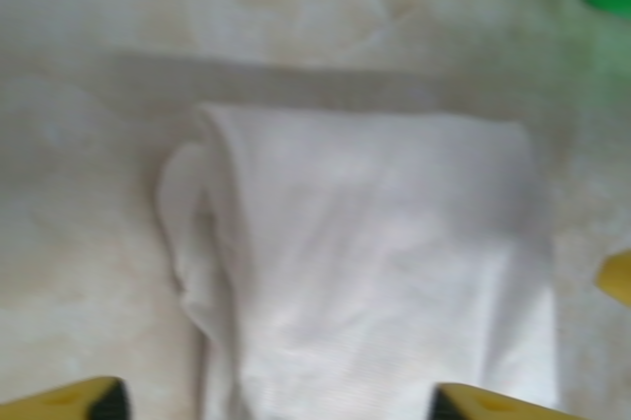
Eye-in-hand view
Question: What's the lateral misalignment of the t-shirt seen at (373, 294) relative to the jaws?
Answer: 1.3 inches to the right.

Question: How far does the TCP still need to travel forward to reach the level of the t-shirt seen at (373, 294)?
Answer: 2.4 inches.

